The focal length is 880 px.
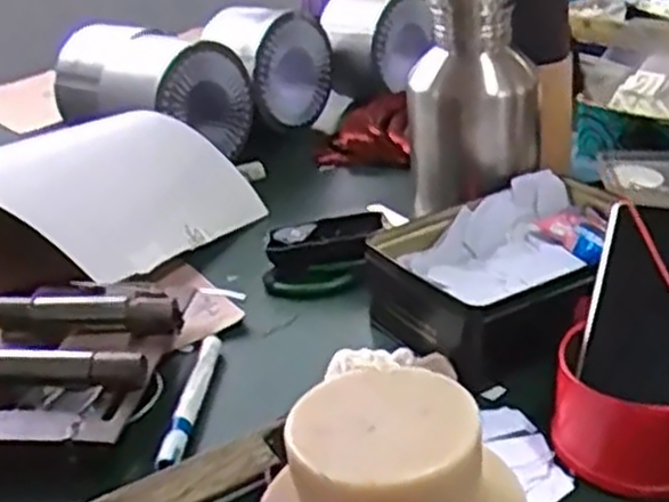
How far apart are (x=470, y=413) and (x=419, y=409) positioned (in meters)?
0.02

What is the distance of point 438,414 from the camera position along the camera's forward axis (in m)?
0.36

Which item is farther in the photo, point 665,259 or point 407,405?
point 665,259

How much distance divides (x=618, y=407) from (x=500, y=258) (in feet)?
0.70

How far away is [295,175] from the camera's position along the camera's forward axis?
3.469 feet

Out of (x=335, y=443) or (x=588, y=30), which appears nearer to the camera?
(x=335, y=443)

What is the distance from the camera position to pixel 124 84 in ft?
3.33

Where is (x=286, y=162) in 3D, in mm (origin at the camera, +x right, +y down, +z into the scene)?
(-59, -110, 1088)

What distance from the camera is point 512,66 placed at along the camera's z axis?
78.0 cm

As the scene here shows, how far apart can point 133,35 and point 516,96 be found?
560mm

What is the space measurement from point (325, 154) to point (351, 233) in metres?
0.31

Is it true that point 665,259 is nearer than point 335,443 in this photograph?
No

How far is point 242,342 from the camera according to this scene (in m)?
0.71

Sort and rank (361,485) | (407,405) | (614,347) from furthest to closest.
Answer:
1. (614,347)
2. (407,405)
3. (361,485)

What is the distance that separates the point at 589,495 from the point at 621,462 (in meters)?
0.03

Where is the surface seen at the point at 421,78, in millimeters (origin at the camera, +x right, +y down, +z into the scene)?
(80, -159, 802)

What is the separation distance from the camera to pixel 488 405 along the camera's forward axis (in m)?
0.60

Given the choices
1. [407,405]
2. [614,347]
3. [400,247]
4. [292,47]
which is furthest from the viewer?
[292,47]

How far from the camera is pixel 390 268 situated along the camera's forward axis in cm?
69.5

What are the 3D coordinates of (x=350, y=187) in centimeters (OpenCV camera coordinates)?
(1.9, -7.3, 101.3)

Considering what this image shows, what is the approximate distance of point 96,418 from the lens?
0.59 m

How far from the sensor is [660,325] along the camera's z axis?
0.54 metres

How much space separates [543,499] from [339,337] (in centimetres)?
25.1
